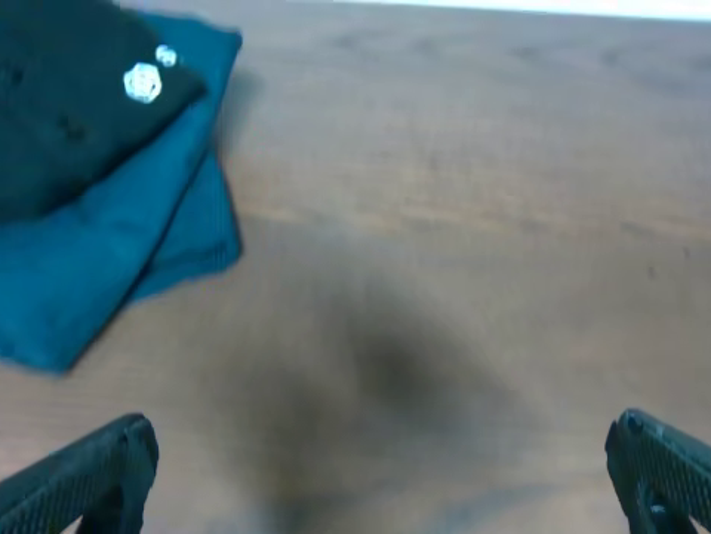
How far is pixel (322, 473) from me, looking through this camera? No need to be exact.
26 centimetres
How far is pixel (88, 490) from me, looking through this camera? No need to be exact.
8 centimetres
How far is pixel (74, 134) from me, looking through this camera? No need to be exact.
31 centimetres
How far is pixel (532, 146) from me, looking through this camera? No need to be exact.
42 centimetres
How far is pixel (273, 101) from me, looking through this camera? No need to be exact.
45 centimetres
